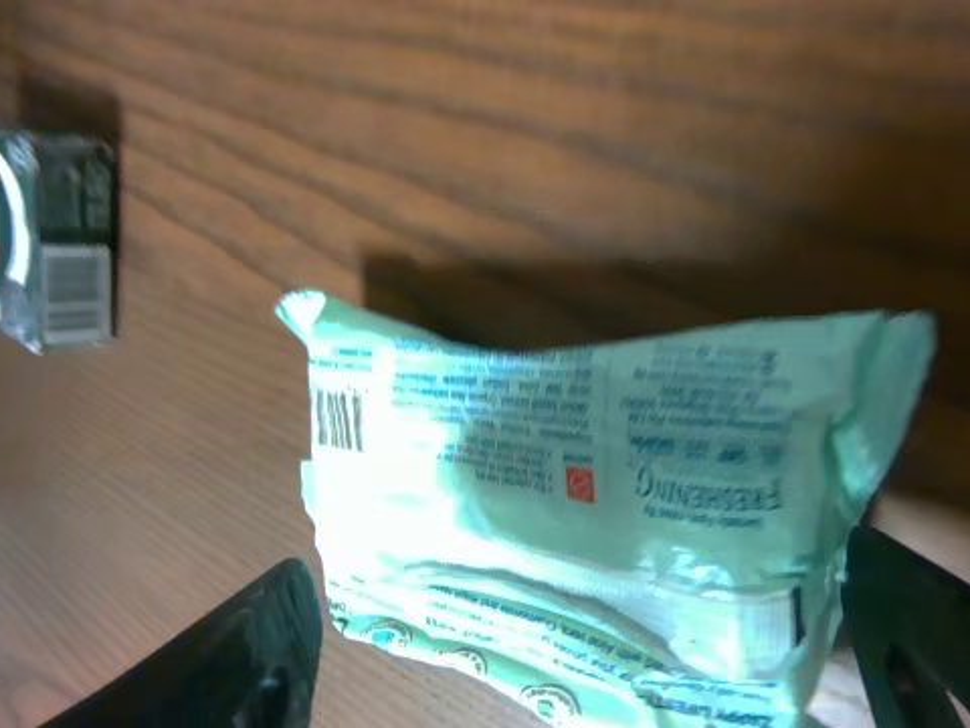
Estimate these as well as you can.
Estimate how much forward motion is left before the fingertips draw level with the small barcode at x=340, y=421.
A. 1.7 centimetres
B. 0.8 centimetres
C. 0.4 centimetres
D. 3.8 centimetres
D

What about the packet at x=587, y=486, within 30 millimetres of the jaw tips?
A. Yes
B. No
A

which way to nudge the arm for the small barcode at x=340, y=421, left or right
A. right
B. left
B

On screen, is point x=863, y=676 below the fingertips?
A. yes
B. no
A

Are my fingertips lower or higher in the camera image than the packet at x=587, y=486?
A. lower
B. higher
A

